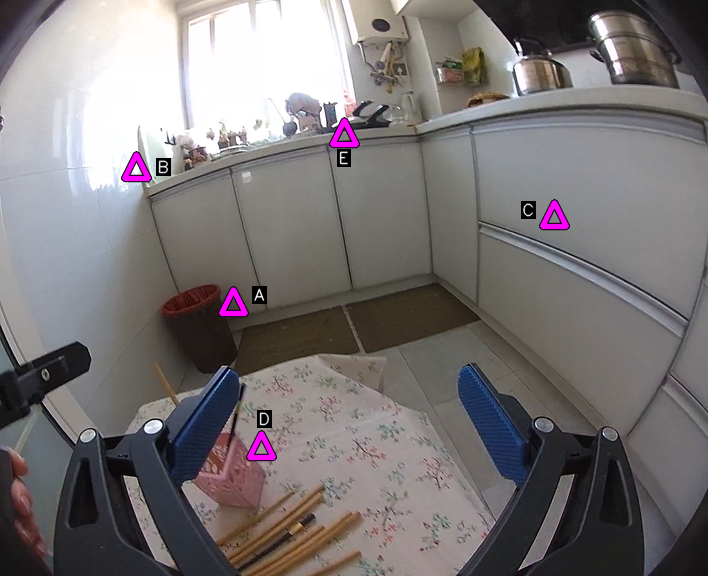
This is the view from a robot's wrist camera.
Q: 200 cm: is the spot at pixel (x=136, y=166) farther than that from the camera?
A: nope
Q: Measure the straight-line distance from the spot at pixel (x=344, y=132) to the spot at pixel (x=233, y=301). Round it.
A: 87 cm
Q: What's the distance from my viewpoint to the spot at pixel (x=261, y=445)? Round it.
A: 37 cm
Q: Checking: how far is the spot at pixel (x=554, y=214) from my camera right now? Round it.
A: 48 cm
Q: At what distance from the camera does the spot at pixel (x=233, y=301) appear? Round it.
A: 116 cm
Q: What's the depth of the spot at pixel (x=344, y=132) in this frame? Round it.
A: 95 cm
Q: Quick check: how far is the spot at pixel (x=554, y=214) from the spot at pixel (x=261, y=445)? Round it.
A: 76 cm
